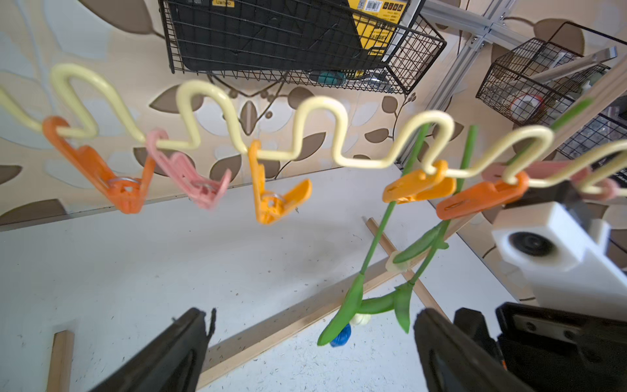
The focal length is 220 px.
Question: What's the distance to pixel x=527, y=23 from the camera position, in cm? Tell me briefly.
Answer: From the lens, pixel x=527, y=23 is about 51.8 centimetres away.

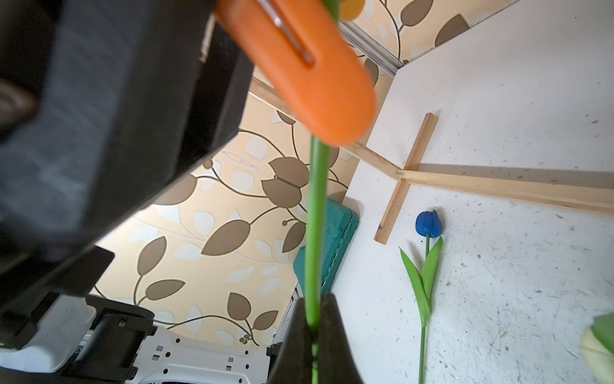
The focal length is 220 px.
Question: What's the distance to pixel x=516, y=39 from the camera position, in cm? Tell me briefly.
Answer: From the lens, pixel x=516, y=39 is about 34.6 centimetres away.

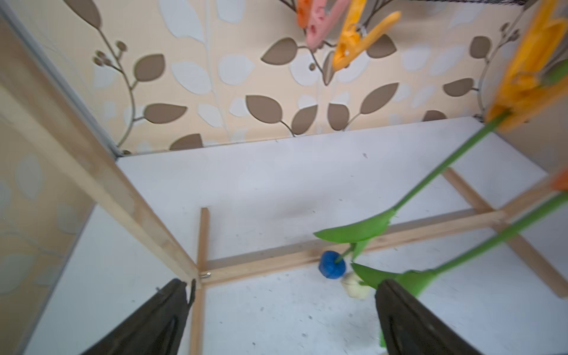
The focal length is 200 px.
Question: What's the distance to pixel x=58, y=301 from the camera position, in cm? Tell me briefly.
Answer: From the lens, pixel x=58, y=301 is about 32.8 centimetres away.

